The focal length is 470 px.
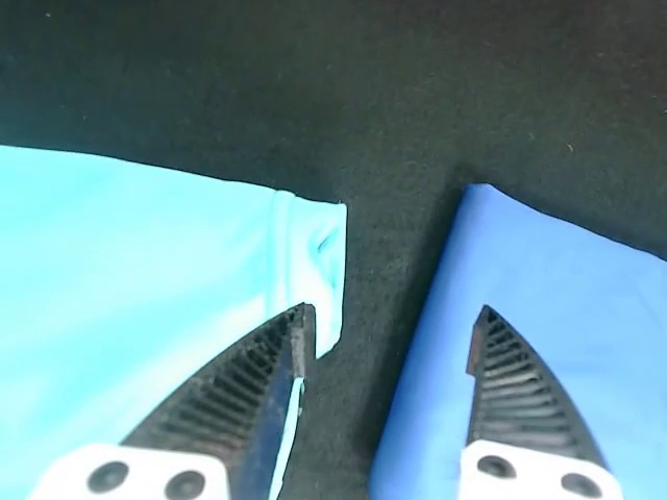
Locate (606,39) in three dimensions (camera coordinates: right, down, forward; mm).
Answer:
(120, -88, 205)

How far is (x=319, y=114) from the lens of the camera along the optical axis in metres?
0.195

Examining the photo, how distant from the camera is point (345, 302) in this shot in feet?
0.662

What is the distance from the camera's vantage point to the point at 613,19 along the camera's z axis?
8.04 inches

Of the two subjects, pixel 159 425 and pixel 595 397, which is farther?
pixel 595 397

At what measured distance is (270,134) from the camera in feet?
0.637

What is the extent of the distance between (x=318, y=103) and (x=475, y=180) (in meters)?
0.075

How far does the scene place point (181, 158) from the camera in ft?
0.630

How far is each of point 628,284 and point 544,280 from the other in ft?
0.133

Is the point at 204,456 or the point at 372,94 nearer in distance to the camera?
the point at 204,456

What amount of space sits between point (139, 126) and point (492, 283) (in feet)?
0.504

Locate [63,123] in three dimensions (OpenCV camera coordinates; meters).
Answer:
(-0.104, -0.047, 0.187)

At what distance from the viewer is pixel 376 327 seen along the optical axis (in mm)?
204

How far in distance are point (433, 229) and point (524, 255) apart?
3.8 cm

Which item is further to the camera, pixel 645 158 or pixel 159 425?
pixel 645 158

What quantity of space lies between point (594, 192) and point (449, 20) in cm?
9.7

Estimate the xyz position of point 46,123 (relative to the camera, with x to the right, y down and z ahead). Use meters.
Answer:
(-0.111, -0.047, 0.187)

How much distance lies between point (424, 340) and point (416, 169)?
7.1 cm

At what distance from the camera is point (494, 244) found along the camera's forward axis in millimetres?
188

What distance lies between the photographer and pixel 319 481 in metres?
0.206

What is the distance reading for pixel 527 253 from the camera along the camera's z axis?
0.190 meters
